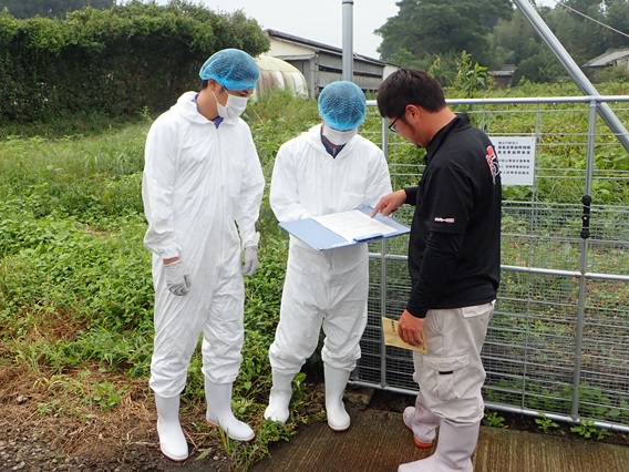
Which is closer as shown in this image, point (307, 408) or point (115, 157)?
point (307, 408)

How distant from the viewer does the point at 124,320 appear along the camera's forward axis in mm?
3980

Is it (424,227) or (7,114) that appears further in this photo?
(7,114)

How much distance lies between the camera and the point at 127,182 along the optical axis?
6.57 meters

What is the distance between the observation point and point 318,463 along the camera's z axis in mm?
2771

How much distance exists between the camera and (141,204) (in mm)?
6336

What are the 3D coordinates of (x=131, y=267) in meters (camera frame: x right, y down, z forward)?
(-1.37, 0.24, 4.40)

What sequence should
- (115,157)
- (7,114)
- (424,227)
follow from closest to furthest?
(424,227)
(115,157)
(7,114)

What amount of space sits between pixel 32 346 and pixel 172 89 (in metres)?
12.8

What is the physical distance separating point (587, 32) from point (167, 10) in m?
32.6

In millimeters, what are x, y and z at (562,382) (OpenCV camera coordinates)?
(1233, 732, 3000)

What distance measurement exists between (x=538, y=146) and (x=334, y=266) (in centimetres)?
109

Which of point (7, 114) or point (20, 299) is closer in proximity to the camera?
point (20, 299)

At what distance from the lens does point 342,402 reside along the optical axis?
3191mm

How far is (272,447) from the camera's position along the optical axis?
292 cm

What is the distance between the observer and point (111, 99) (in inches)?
549

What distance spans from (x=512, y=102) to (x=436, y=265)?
1141 mm

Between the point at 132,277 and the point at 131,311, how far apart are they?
0.33m

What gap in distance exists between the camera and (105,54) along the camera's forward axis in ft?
44.8

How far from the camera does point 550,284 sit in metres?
2.97

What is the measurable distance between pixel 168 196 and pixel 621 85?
21415 millimetres

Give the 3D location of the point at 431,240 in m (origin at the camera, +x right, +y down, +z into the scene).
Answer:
(0.42, 0.02, 2.13)

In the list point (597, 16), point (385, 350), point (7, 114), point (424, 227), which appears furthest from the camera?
point (597, 16)
